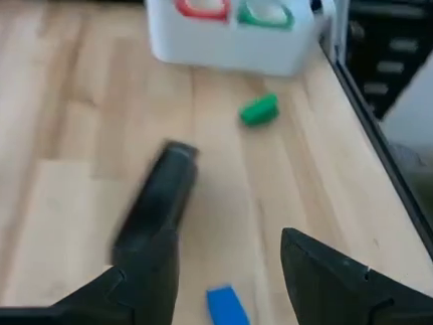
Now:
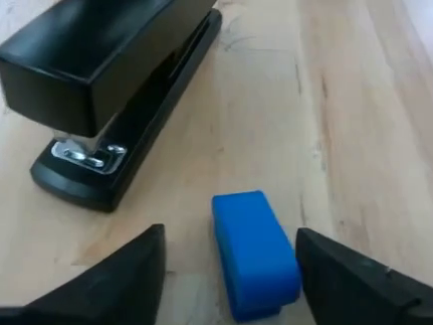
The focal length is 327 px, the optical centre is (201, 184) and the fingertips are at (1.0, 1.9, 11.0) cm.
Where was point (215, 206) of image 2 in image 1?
[208, 297]
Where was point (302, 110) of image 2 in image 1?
[249, 224]
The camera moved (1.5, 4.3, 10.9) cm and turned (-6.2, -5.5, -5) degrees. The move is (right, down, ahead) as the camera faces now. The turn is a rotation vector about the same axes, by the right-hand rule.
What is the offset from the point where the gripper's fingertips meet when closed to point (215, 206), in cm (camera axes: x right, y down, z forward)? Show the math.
Same point in image 1: (208, 297)
Lens distortion: small
With the camera's turn undone = (208, 297) rotated by (6.2, 5.5, 5) degrees = (231, 261)
Disparity in y = 261 - 206 = 55 px
Pixels from centre = 261 - 184 = 77 px
Depth = (focal length * move down - pixels from centre * move ahead) / disparity = (327 * 4.3 - 77 * 10.9) / 55 = (1406.1 - 839.3) / 55 = 566.8 / 55 = 10.3 cm
Right of the camera = (x - centre x) * depth / focal length = (215 - 201) * 10.3 / 327 = 0.4 cm
Down from the camera = (y - centre y) * depth / focal length = (206 - 184) * 10.3 / 327 = 0.7 cm
Offset = (right, down, depth) - fingertips = (0.4, 0.7, 10.3) - (1.0, 1.9, 11.0) = (-0.6, -1.2, -0.7) cm
Would the fingertips close on that exact spot? maybe
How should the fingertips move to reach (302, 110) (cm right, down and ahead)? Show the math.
Same point in image 1: (249, 224)
Lens distortion: small
With the camera's turn undone = (249, 224) rotated by (6.2, 5.5, 5) degrees = (279, 194)
Disparity in y = 194 - 110 = 84 px
Pixels from centre = 194 - 184 = 10 px
Depth = (focal length * move down - pixels from centre * move ahead) / disparity = (327 * 4.3 - 10 * 10.9) / 84 = (1406.1 - 109) / 84 = 1297.1 / 84 = 15.4 cm
Right of the camera = (x - centre x) * depth / focal length = (302 - 201) * 15.4 / 327 = 4.8 cm
Down from the camera = (y - centre y) * depth / focal length = (110 - 184) * 15.4 / 327 = -3.5 cm
Offset = (right, down, depth) - fingertips = (4.8, -3.5, 15.4) - (1.0, 1.9, 11.0) = (3.8, -5.4, 4.4) cm
Would the fingertips close on that exact spot? no
